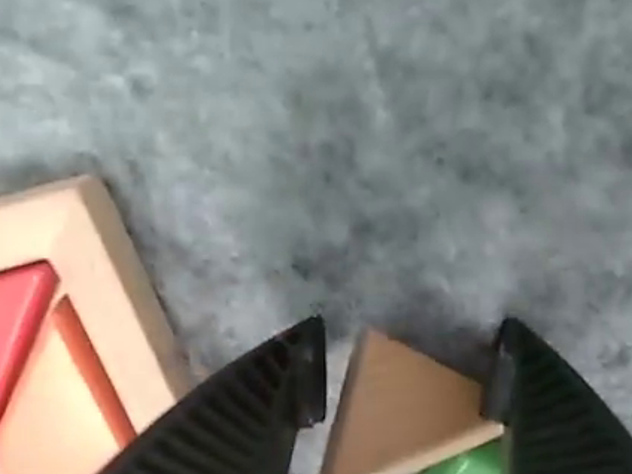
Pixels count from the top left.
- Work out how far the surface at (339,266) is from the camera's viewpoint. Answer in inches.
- 4.6 in
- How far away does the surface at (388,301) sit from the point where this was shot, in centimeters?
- 11.8 cm
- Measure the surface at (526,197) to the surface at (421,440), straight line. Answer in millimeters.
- 42 mm
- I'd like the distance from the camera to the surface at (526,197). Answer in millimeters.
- 106 mm
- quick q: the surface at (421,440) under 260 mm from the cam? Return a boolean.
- true
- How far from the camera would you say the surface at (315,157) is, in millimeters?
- 108 mm
